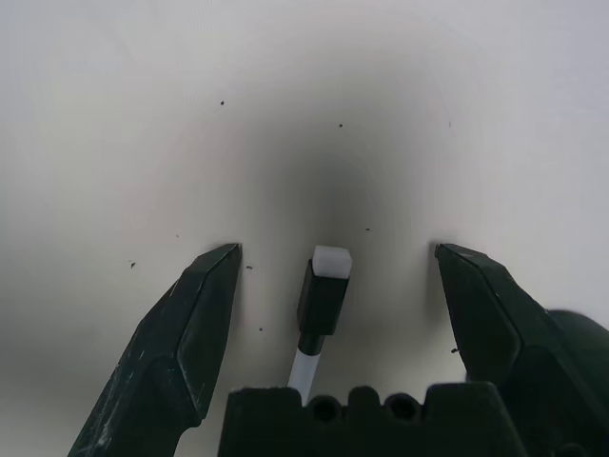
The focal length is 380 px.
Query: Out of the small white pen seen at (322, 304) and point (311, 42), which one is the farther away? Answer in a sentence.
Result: That would be the small white pen seen at (322, 304).
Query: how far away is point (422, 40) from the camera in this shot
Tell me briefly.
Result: 9.8 cm.
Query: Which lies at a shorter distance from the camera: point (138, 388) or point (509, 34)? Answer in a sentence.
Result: The nearer one is point (138, 388).
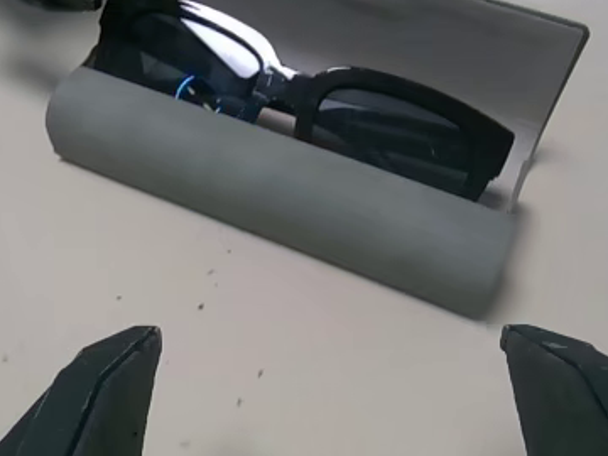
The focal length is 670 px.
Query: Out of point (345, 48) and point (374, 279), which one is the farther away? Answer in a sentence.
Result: That would be point (345, 48).
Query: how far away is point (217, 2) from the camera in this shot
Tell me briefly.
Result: 26.1 cm.
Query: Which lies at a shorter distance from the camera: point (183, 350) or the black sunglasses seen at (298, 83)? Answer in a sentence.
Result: The nearer one is point (183, 350).
